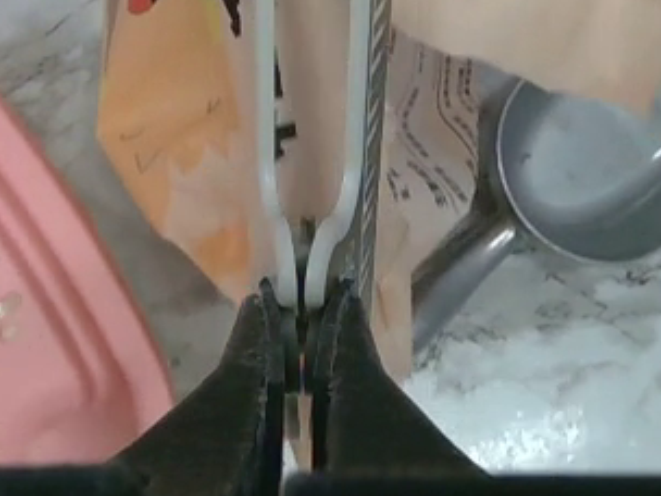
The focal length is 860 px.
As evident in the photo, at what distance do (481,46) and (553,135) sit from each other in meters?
0.184

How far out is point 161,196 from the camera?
239 mm

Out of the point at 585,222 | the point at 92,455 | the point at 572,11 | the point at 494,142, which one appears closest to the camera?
the point at 572,11

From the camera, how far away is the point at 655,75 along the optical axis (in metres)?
0.171

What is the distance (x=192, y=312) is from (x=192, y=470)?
0.259 m

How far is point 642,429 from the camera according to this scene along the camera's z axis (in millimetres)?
345

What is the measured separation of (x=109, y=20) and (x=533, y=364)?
0.206 metres

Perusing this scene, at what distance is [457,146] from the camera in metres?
0.270

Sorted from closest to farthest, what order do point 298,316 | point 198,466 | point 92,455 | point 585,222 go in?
1. point 198,466
2. point 298,316
3. point 92,455
4. point 585,222

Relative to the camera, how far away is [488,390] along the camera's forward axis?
34.1 cm

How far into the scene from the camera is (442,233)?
249 mm

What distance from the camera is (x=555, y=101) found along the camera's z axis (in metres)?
0.338

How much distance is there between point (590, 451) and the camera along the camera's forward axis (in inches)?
13.55

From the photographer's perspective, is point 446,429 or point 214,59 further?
point 446,429

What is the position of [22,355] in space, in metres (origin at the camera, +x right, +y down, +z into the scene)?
(-0.085, 0.030, 0.240)

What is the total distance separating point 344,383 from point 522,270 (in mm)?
249

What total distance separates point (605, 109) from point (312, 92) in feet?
0.641

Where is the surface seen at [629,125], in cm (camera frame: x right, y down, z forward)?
(12.0, -5.0, 33.9)

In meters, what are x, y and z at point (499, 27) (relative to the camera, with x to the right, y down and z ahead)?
(0.033, -0.043, 0.166)

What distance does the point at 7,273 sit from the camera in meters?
0.239

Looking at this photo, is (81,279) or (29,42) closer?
(81,279)

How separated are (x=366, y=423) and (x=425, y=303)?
20.8 centimetres

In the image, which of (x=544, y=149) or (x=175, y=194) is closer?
(x=175, y=194)
